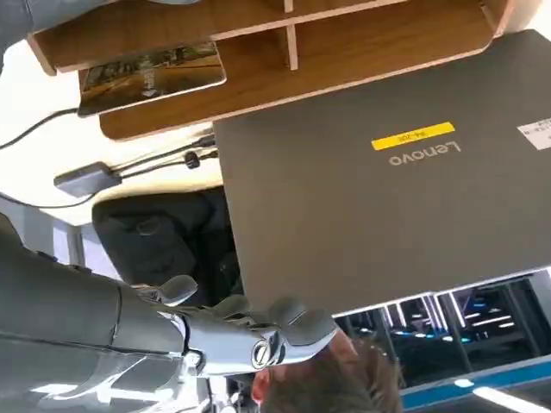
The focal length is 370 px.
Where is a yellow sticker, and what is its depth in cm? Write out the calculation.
Location: (412, 134)
Edges: (372, 146), (452, 126)
Apparent size = √((452 − 372)² + (146 − 126)²) = 82 px
Physical size ≈ 7.7 cm
Distance from the camera = focal length × physical size / apparent size = 370 × 7.7 / 82 = 34.7 cm
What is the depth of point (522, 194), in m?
0.298
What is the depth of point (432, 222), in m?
0.300
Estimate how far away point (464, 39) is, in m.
0.183
